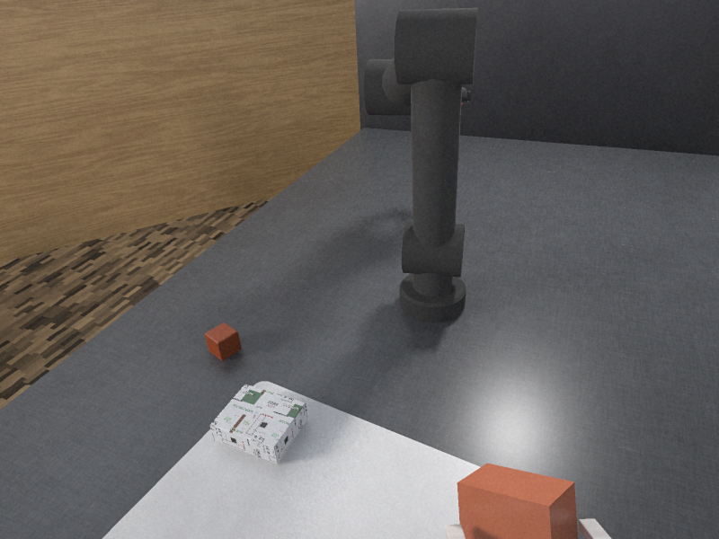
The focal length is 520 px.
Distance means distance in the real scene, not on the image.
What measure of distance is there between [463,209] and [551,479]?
81.7 cm

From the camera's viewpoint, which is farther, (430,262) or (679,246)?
(679,246)

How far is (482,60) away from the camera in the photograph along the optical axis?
1402mm

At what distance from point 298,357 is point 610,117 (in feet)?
3.57

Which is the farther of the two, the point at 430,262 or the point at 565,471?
the point at 430,262

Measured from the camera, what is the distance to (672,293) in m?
0.82

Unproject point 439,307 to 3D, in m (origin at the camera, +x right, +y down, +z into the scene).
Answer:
(0.119, 0.057, 0.773)

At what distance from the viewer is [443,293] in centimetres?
78.9

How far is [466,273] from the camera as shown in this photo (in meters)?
0.90

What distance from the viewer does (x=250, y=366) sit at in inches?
28.70

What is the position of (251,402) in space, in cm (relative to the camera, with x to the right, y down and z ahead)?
(-13.1, 16.1, 63.1)

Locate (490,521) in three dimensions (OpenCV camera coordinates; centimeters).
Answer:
(8.4, 16.2, 33.4)

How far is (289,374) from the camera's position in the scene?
0.71 meters

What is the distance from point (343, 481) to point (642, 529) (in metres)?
0.30

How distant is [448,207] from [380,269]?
254 millimetres

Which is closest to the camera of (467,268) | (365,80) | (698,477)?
(698,477)

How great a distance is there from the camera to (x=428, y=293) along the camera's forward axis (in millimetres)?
787

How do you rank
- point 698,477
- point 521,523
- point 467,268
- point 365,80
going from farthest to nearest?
point 467,268
point 365,80
point 698,477
point 521,523

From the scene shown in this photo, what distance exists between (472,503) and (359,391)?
34.4cm

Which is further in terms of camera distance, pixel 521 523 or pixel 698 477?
pixel 698 477

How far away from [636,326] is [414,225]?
0.36 metres

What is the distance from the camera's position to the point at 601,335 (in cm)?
74.7

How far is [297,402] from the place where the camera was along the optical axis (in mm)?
628
